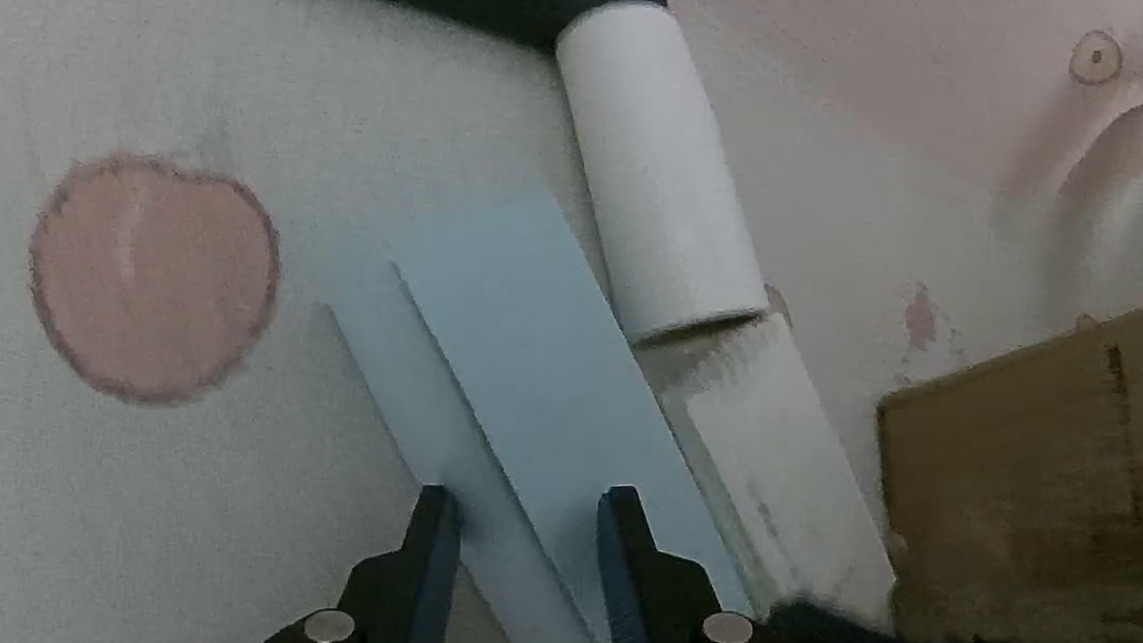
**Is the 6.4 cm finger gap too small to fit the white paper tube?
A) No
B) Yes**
A

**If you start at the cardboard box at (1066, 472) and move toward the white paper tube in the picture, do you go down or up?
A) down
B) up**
B

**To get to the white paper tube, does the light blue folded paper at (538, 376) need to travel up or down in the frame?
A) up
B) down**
A

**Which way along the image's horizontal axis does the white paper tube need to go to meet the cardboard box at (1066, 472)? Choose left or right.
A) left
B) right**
B

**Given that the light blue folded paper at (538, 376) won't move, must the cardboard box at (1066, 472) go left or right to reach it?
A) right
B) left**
B

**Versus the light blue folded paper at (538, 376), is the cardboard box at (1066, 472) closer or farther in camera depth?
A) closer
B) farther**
B

